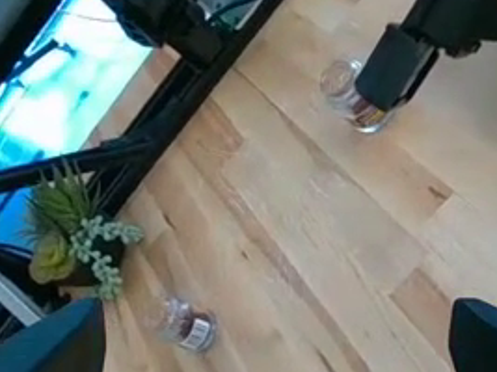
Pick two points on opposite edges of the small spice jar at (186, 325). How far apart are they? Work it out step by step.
Actual span ≈ 5.1 cm
Opposite edges: (164, 315), (215, 338)
Apparent span = √((215 − 164)² + (338 − 315)²) = 56 px
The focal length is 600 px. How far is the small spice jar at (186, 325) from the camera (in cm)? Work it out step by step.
Distance from the camera = focal length × actual span / apparent span = 600 × 5.1 / 56 = 54.6 cm
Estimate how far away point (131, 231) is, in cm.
67.9
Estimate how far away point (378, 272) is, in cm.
45.2
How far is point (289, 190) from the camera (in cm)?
55.3
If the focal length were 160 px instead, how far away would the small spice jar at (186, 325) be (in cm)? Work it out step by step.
Distance from the camera = focal length × actual span / apparent span = 160 × 5.1 / 56 = 14.6 cm
